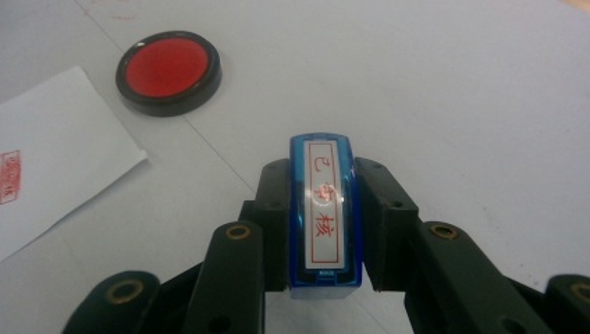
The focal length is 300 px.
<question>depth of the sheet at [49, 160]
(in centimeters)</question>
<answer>18.1 cm.</answer>
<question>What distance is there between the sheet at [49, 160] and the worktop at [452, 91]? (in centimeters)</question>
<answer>26.2 cm.</answer>
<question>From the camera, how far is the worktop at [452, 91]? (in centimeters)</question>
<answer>20.6 cm.</answer>
